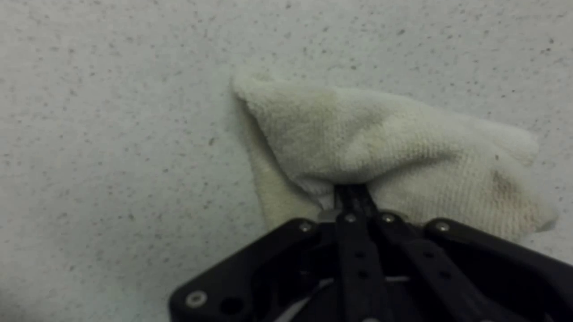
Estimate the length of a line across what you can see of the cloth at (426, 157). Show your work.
Actual size ≈ 13.7 cm
Edges: (246, 149), (533, 163)
Apparent size = sqrt((533 - 246)^2 + (163 - 149)^2) = 287 px
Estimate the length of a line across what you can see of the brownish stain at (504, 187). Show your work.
Actual size ≈ 1.2 cm
Edges: (492, 179), (514, 193)
Apparent size = sqrt((514 - 492)^2 + (193 - 179)^2) = 26 px
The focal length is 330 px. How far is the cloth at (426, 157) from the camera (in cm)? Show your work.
Distance from the camera = focal length * actual size / apparent size = 330 * 13.7 / 287 = 15.8 cm
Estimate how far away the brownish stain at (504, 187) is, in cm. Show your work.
Distance from the camera = focal length * actual size / apparent size = 330 * 1.2 / 26 = 15.2 cm
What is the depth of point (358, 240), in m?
0.105
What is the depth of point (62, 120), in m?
0.165
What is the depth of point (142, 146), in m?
0.169
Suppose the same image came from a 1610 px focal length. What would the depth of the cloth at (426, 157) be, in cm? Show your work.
Distance from the camera = focal length * actual size / apparent size = 1610 * 13.7 / 287 = 76.9 cm
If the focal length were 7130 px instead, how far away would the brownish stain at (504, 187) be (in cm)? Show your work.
Distance from the camera = focal length * actual size / apparent size = 7130 * 1.2 / 26 = 329.1 cm
